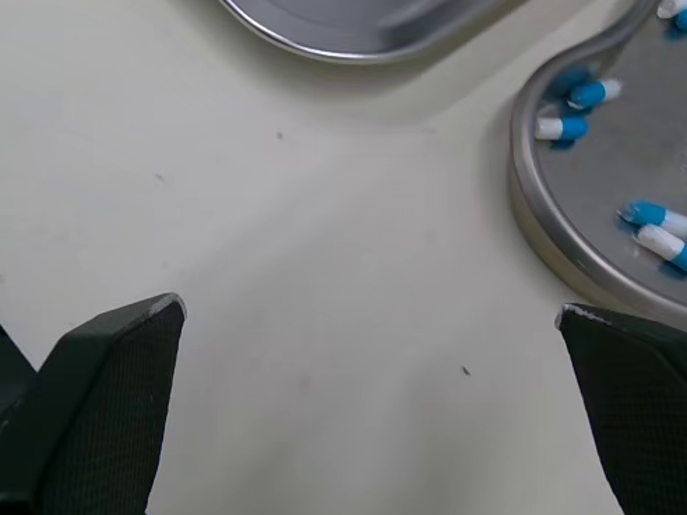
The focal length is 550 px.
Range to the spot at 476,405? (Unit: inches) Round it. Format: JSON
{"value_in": 6}
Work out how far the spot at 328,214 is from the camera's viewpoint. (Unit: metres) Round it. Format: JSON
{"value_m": 0.17}
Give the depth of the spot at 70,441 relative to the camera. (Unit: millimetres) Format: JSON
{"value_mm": 58}
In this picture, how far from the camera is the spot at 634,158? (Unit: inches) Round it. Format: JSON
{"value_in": 8}
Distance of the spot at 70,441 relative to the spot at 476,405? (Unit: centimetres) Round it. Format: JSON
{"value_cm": 12}
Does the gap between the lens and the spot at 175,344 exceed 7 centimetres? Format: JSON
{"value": true}
